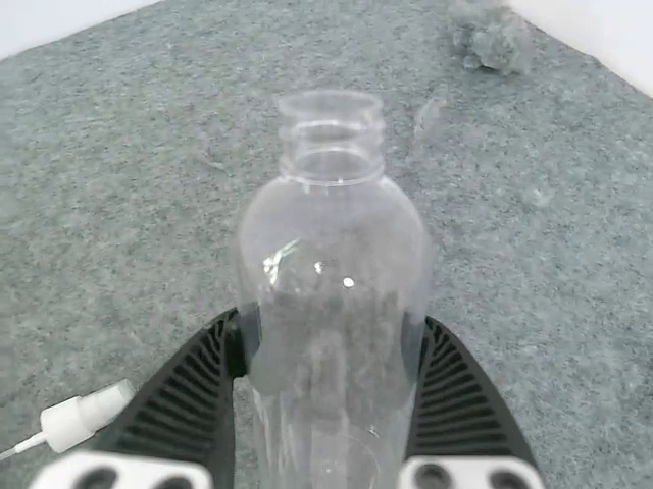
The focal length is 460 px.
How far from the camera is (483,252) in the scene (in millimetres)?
309

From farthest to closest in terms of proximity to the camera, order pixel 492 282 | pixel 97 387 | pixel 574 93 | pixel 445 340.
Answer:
pixel 574 93 → pixel 492 282 → pixel 97 387 → pixel 445 340

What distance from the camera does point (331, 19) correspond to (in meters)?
0.451

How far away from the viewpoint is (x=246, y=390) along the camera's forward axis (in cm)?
23.9

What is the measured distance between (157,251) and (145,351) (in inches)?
2.73

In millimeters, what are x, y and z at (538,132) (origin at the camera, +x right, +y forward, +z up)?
(162, 370, 90)

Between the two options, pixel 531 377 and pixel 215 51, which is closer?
pixel 531 377

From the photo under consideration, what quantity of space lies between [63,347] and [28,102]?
0.760ft

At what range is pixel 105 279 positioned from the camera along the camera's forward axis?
295mm

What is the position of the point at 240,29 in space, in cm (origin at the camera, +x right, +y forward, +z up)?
(-9.2, 44.0, 20.7)

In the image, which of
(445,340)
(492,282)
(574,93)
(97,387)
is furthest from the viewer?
(574,93)

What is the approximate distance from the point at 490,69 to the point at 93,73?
0.349m

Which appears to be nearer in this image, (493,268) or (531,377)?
(531,377)

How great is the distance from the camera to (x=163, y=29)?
1.441ft

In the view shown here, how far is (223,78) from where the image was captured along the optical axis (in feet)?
1.313

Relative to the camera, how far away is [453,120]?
37.5 centimetres

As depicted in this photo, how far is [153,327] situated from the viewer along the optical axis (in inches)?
10.94

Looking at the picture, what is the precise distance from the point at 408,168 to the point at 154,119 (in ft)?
0.680

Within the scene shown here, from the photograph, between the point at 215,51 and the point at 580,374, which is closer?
the point at 580,374

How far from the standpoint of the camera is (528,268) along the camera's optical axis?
30.3 cm

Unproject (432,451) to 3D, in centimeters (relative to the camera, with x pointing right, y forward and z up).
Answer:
(1.7, 8.4, -3.7)

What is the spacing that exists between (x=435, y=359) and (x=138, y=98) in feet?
1.201
